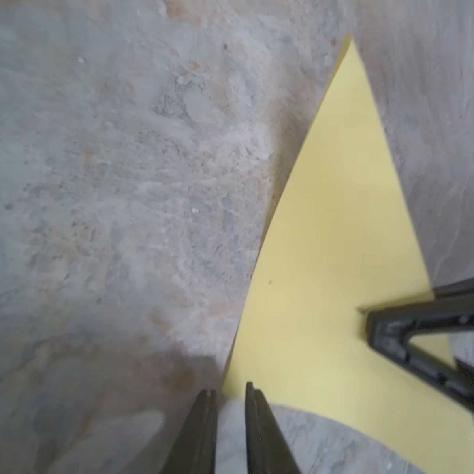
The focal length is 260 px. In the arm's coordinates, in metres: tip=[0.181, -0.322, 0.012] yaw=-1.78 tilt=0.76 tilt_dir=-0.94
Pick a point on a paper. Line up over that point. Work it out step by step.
Paper: at (334, 246)
Where the gripper would land: (231, 395)
Offset right in the image ≈ 0.050 m
Offset up in the image ≈ 0.052 m
Image right, in the arm's axes = (cos(yaw), sin(yaw)) = (cos(-1.78), sin(-1.78)) = (-0.208, -0.978)
Image up, in the arm's axes = (-sin(yaw), cos(yaw)) = (0.978, -0.208)
Move = offset right * image right + offset up * image up = 0.050 * (-0.208, -0.978) + 0.052 * (0.978, -0.208) = (0.040, -0.060) m
New position = tip + move = (0.181, -0.322) + (0.040, -0.060) = (0.221, -0.382) m
Distance to move = sqrt(0.040^2 + (-0.060)^2) = 0.072 m
Lined up before moving (within 0.02 m)? 0.072 >= 0.02, so no
